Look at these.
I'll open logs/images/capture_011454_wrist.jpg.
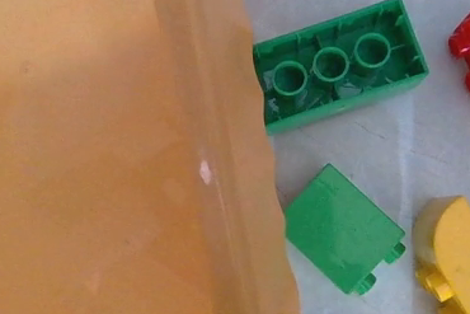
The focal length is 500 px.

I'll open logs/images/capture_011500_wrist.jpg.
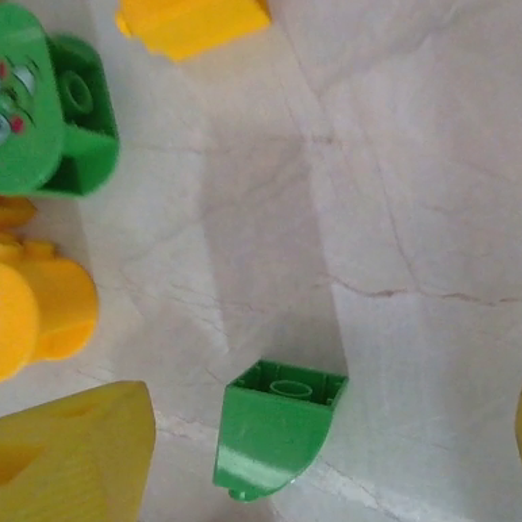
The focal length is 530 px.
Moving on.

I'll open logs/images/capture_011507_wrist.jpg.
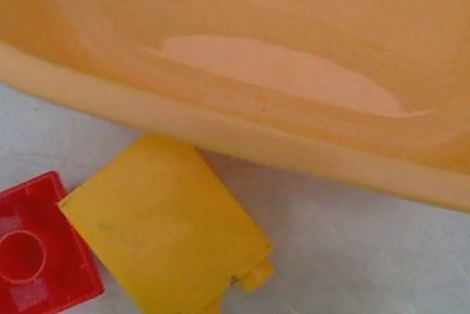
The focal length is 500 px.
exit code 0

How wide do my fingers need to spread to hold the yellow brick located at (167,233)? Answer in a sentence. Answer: That'd be about 32 mm.
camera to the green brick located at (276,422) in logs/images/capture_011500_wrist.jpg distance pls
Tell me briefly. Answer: Estimated at 145 mm.
